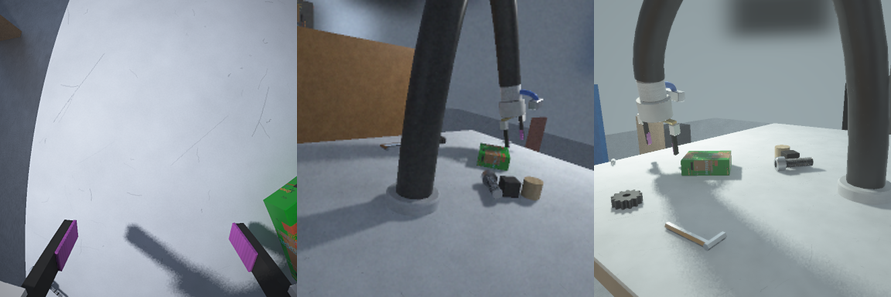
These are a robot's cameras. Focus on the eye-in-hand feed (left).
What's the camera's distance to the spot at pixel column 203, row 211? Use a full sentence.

In camera coordinates, the spot at pixel column 203, row 211 has a depth of 14.1cm.

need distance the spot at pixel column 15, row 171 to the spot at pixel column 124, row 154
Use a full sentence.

The real-world distance between the spot at pixel column 15, row 171 and the spot at pixel column 124, row 154 is approximately 103.4cm.

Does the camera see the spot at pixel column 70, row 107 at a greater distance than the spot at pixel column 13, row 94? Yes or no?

No.

